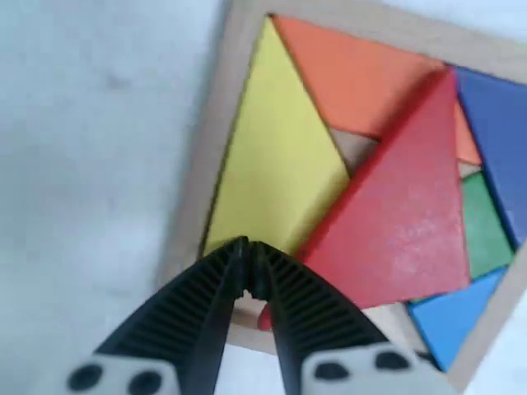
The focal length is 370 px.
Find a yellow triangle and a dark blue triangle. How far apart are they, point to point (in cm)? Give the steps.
Yellow triangle: at (284, 174), depth ≈ 11.6 cm
Dark blue triangle: at (495, 102), depth ≈ 10.6 cm
Gap in the image plane ≈ 6.3 cm
Depth gap = 11.6 − 10.6 = 1.0 cm
Straight-line distance = √(gap in the image plane² + depth gap²) = √(6.3² + 1.0²) = 6.4 cm
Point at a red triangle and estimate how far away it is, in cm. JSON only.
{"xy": [387, 246], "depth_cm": 11.8}
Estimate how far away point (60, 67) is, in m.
0.117
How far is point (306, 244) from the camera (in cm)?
12.3
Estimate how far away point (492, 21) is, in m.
0.103
